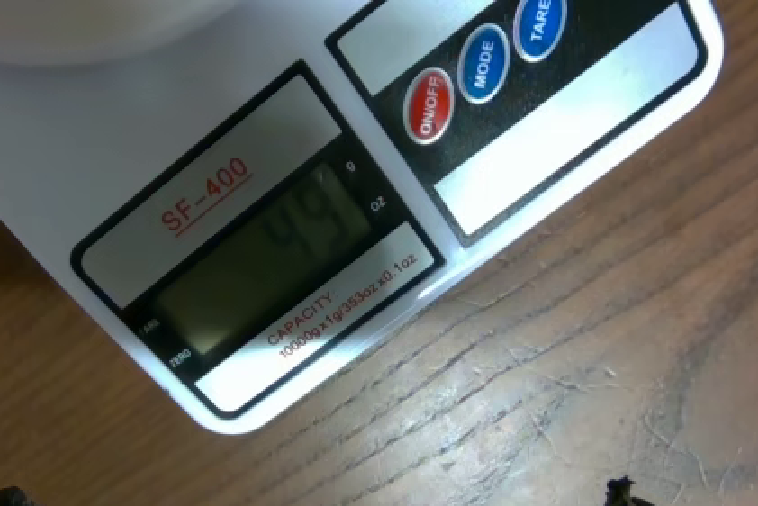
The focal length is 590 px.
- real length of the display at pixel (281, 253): 5 centimetres
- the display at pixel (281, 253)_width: 2 centimetres
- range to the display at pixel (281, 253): 14 centimetres
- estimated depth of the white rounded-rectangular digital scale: 13 centimetres
